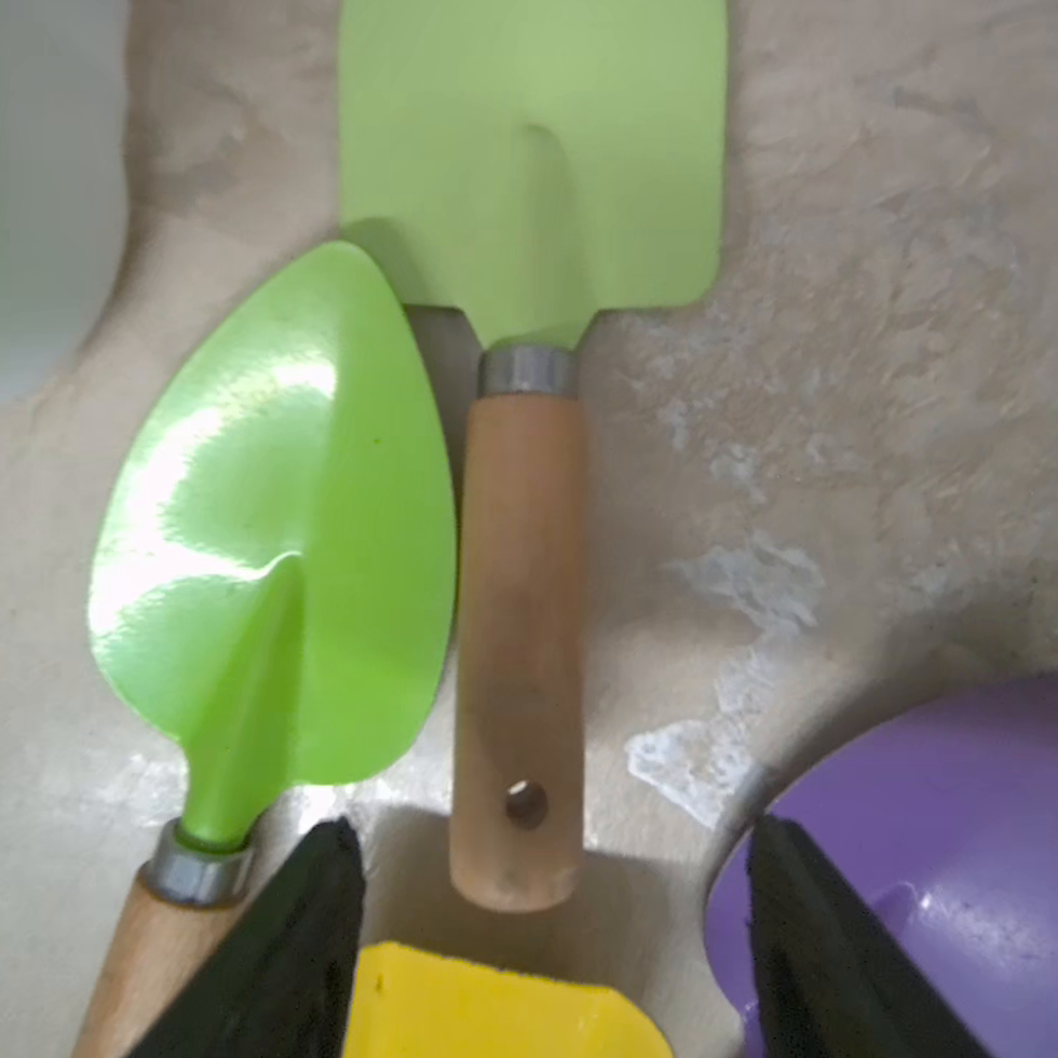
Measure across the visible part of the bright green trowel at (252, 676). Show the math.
Real size ≈ 7.0 cm
Edge pixels: (100, 667), (436, 687)
Size in the image = √((436 - 100)² + (687 - 667)²) = 337 px
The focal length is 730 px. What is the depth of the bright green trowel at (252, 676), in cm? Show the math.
Distance from the camera = focal length · real size / size in the image = 730 · 7.0 / 337 = 15.2 cm
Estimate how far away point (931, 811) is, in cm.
14.4
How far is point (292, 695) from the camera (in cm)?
15.4
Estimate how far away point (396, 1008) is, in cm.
14.3
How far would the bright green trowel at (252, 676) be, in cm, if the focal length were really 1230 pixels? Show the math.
Distance from the camera = focal length · real size / size in the image = 1230 · 7.0 / 337 = 25.5 cm
